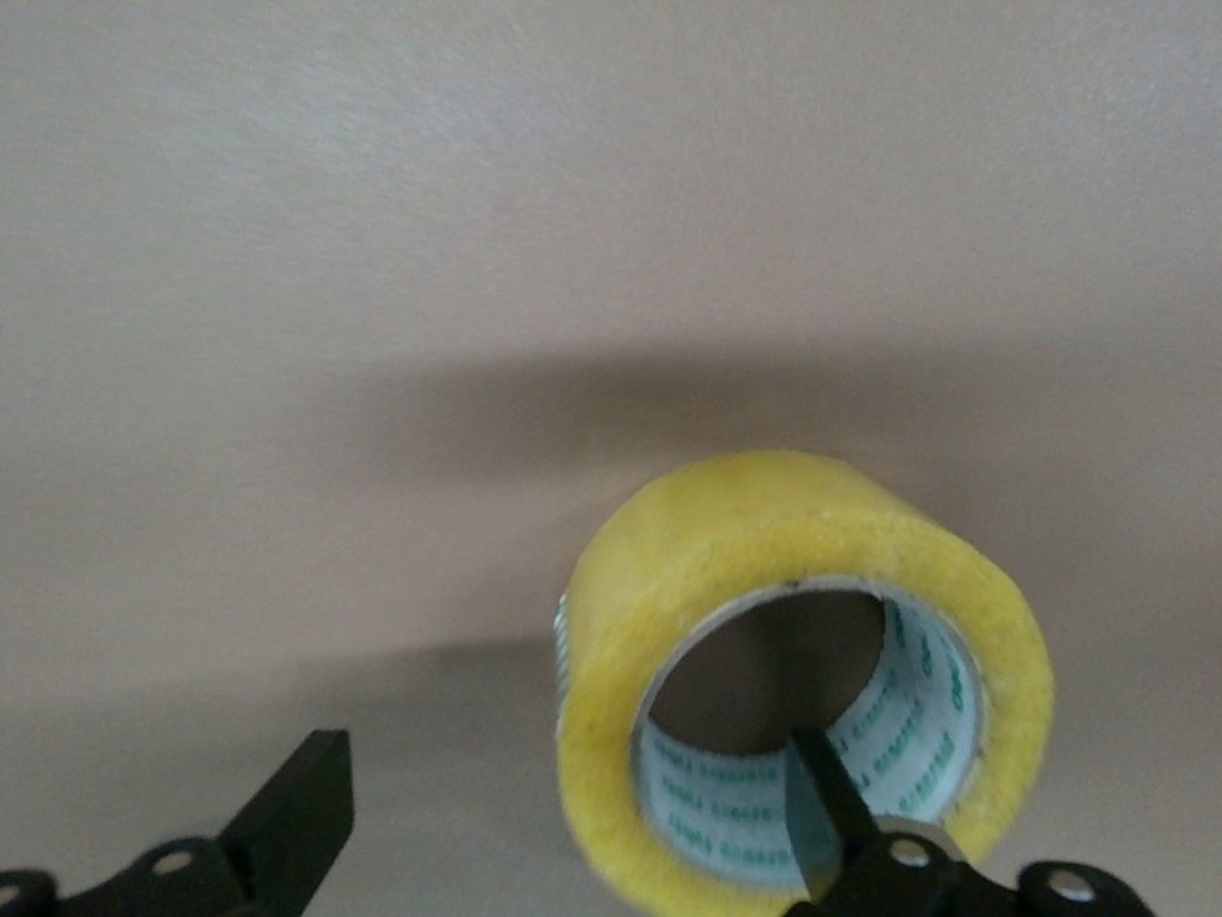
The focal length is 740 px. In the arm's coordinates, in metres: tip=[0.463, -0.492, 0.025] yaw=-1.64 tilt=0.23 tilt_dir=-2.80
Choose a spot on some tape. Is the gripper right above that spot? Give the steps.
Tape: at (766, 553)
Spot straight below the gripper: (570, 746)
Gap right in the picture: about 0.038 m
Gap up in the picture: about 0.052 m
Picture right, in the arm's axes = (cos(yaw), sin(yaw)) = (cos(-1.64), sin(-1.64)) = (-0.069, -0.998)
Picture up, in the arm's axes = (-sin(yaw), cos(yaw)) = (0.998, -0.069)
Move = gap right * picture right + gap up * picture up = 0.038 * (-0.069, -0.998) + 0.052 * (0.998, -0.069) = (0.049, -0.042) m
Goal = tip + move = (0.463, -0.492) + (0.049, -0.042) = (0.512, -0.534) m
Distance to move = sqrt(0.049^2 + (-0.042)^2) = 0.065 m
Lined up (within 0.02 m)? 0.065 >= 0.02, so no
